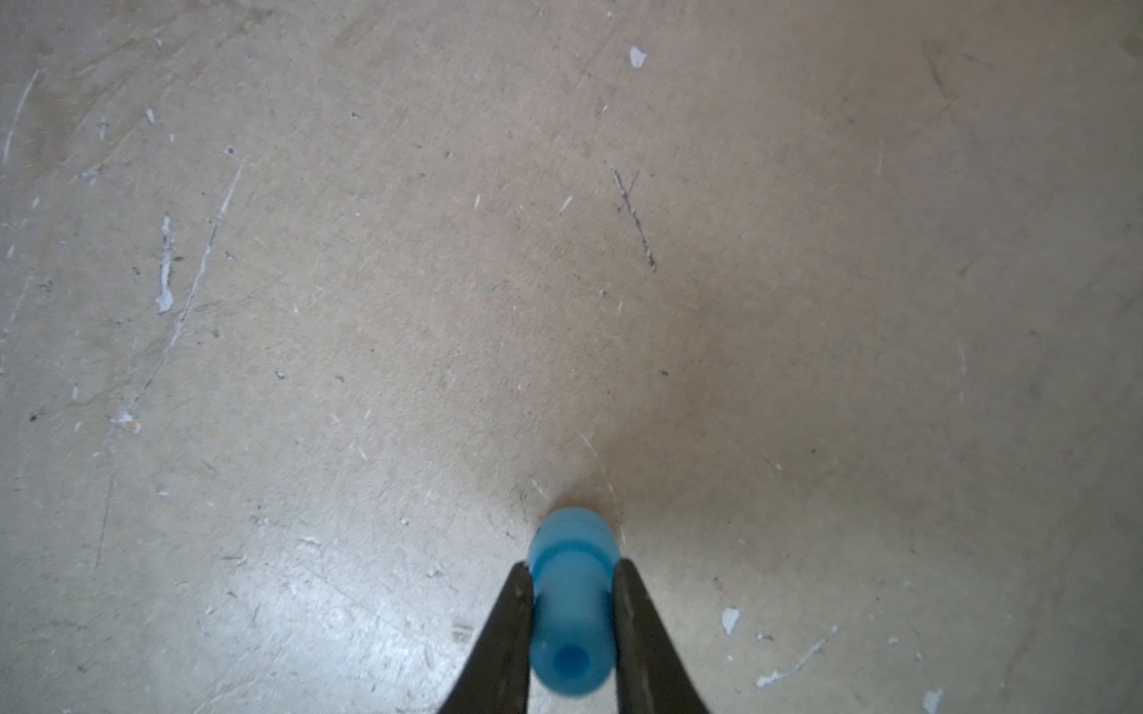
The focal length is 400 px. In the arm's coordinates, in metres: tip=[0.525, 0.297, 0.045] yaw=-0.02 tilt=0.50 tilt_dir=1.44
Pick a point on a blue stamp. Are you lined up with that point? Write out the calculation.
Blue stamp: pixel (572, 612)
Spot straight below the gripper: (571, 584)
Gap right in the image ≈ -0.001 m
Gap up in the image ≈ 0.002 m
Image right, in the arm's axes = (cos(yaw), sin(yaw)) = (cos(-0.02), sin(-0.02)) = (1.000, -0.020)
Image up, in the arm's axes = (-sin(yaw), cos(yaw)) = (0.020, 1.000)
Move = gap right × image right + gap up × image up = -0.001 × (1.000, -0.020) + 0.002 × (0.020, 1.000) = (-0.001, 0.002) m
New position = tip + move = (0.525, 0.297) + (-0.001, 0.002) = (0.524, 0.299) m
Length of the move = √((-0.001)² + 0.002²) = 0.002 m
Lined up (within 0.02 m)? 0.002 < 0.02, so yes
